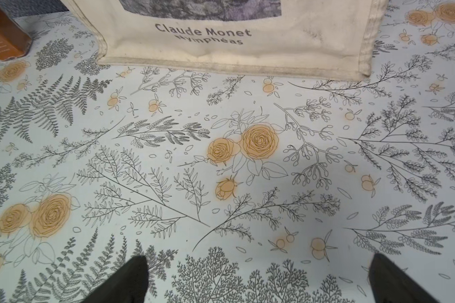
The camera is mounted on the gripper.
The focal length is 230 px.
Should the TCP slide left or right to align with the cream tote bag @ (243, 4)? That's left.
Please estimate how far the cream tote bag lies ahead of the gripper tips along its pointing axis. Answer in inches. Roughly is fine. Looks like 7 inches.
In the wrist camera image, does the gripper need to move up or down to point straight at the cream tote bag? Move up in the image.
